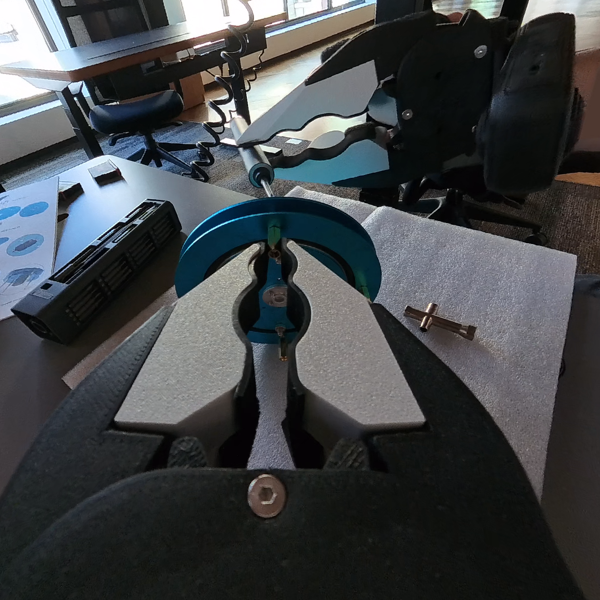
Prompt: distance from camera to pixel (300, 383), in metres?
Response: 0.074

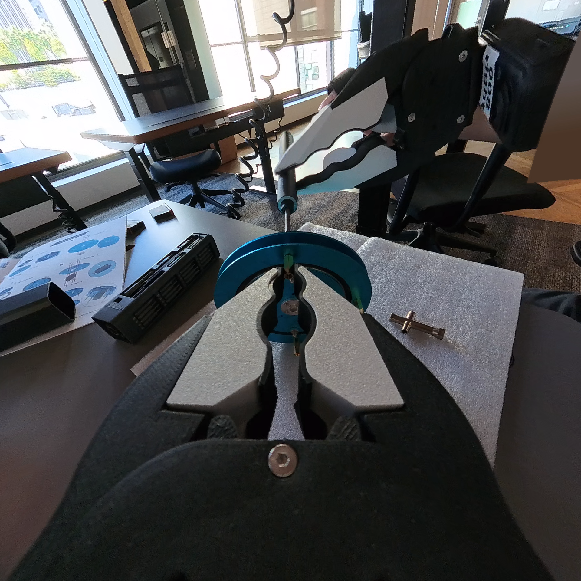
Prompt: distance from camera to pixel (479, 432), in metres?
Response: 0.163

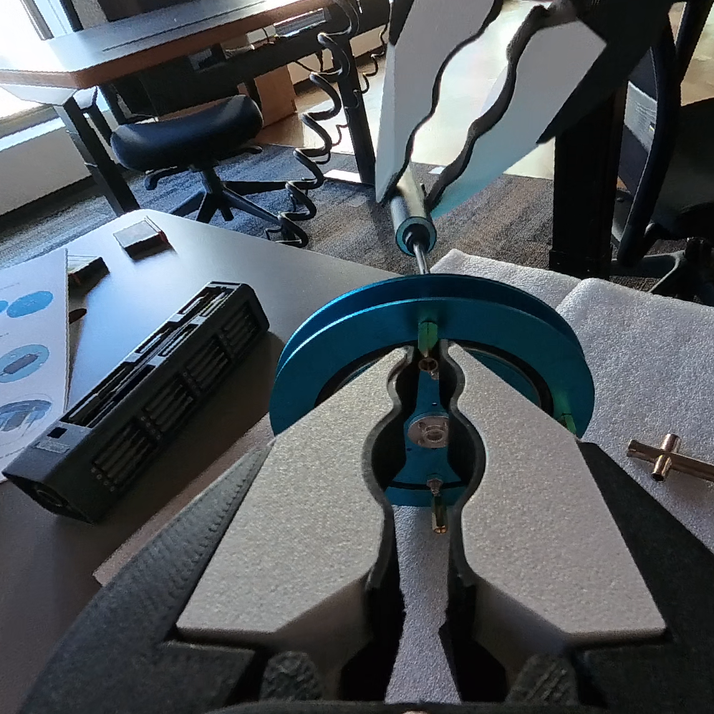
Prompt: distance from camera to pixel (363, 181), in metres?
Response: 2.325

